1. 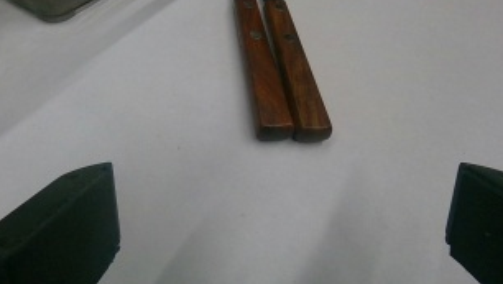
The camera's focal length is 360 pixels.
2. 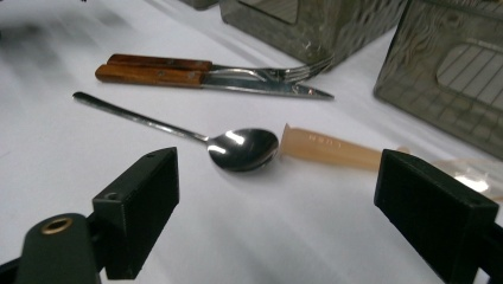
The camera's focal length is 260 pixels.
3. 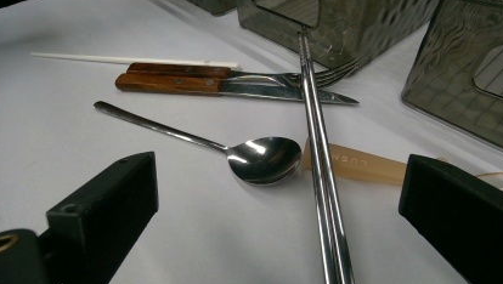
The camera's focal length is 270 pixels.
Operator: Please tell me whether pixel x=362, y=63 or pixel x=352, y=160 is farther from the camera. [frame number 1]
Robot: pixel x=362, y=63
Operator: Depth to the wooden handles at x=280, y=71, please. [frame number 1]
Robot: 17.6 cm
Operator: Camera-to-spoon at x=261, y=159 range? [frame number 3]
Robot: 15.2 cm
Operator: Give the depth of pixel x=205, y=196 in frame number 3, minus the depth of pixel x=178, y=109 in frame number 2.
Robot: -4.5 cm
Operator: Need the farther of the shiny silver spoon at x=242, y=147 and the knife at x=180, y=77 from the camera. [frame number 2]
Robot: the knife
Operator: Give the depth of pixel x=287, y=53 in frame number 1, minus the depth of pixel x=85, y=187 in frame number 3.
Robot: 11.3 cm
